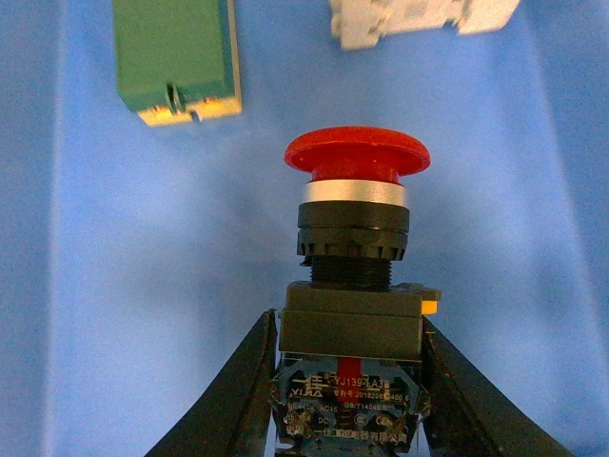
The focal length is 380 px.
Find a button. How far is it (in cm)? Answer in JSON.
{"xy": [354, 239], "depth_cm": 8.3}
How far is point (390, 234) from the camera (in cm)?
8.5
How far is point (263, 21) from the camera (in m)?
0.174
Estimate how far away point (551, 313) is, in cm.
14.2
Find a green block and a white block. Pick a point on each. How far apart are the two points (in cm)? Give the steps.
Green block: at (176, 56), depth ≈ 14.0 cm
White block: at (419, 14), depth ≈ 15.4 cm
Difference across the image ≈ 9.7 cm
Depth difference = 15.4 − 14.0 = 1.4 cm
Total distance = √(difference across the image² + depth difference²) = √(9.7² + 1.4²) = 9.8 cm
